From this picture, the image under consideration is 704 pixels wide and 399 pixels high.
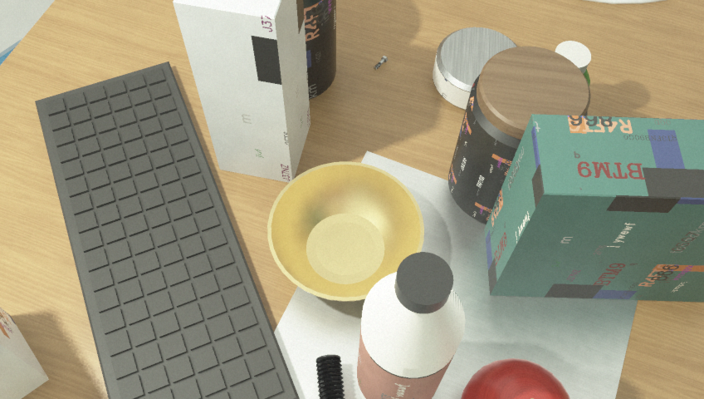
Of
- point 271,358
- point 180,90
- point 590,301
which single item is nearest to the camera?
point 271,358

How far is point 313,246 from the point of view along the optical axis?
1.858 ft

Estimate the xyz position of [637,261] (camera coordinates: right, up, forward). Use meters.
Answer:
(0.209, -0.045, 0.487)

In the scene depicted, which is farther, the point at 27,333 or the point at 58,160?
the point at 58,160

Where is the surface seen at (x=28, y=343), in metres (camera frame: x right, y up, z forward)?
(-0.255, -0.114, 0.524)

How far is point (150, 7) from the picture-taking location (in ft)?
2.330

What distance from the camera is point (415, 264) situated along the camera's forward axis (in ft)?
1.151

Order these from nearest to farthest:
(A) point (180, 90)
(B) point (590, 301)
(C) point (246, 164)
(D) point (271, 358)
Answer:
1. (D) point (271, 358)
2. (B) point (590, 301)
3. (C) point (246, 164)
4. (A) point (180, 90)

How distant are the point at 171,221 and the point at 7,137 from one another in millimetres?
194

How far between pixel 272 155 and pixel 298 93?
0.059m

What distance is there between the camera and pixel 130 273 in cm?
53.7

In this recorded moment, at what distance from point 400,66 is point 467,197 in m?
0.180

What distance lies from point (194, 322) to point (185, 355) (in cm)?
2.5

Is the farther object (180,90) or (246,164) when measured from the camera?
(180,90)

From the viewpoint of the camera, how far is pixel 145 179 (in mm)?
582

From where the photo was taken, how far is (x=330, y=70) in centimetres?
63.4

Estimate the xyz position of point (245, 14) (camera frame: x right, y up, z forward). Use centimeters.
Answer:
(-6.9, 12.0, 43.0)

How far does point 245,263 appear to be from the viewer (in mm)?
547

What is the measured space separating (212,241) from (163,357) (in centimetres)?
10.1

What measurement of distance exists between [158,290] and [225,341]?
0.071 m

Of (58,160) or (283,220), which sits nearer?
(283,220)

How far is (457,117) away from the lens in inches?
25.37

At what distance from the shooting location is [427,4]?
0.721 m
